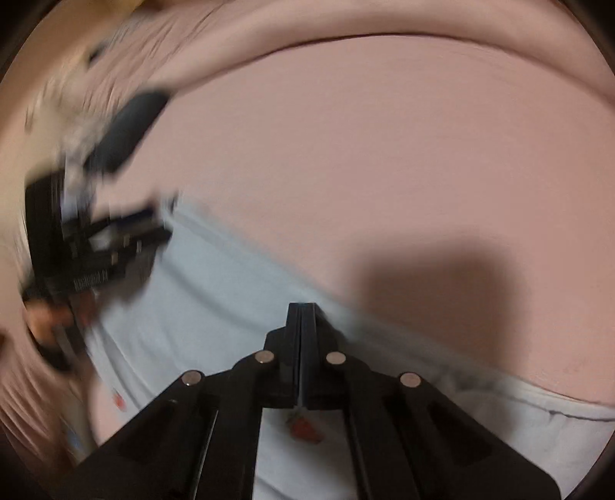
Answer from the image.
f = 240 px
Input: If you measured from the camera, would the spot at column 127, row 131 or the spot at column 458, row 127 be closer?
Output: spot at column 458, row 127
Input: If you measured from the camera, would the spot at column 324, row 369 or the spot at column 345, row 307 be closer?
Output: spot at column 324, row 369
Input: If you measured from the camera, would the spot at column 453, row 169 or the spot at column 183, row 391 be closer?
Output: spot at column 183, row 391
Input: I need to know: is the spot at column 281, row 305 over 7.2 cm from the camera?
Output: Yep
